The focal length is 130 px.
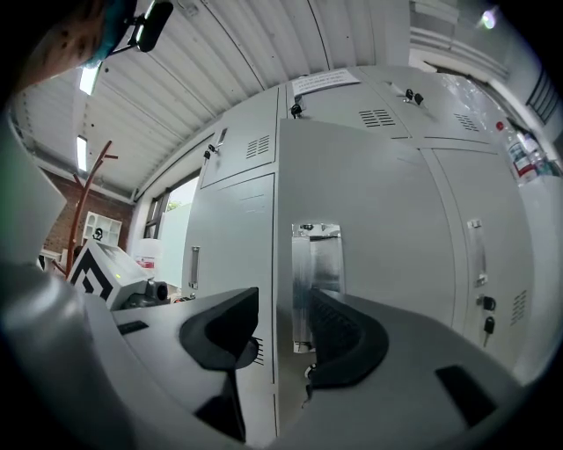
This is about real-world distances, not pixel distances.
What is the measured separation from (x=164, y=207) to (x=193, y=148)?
1.504m

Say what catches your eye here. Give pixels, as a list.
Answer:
- handle plate [315, 281]

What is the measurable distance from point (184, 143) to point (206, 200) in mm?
2107

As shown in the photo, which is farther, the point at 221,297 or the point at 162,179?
the point at 162,179

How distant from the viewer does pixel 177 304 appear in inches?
1.96

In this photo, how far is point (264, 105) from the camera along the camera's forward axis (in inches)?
14.79

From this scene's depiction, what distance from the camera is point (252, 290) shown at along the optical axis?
0.309ft

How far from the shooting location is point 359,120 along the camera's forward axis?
221 mm

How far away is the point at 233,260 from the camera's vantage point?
24.8 centimetres

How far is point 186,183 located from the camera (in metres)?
2.056

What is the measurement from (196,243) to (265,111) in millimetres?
457

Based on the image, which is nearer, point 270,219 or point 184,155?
point 270,219

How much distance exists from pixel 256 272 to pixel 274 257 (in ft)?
0.143

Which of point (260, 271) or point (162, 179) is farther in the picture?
point (162, 179)

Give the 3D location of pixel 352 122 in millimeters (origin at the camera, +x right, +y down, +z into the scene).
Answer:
(148, -219, 226)

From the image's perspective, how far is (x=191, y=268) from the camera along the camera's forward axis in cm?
29.5

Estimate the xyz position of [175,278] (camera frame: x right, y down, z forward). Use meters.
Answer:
(-1.531, 0.769, 1.503)

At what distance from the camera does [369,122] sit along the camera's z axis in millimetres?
210
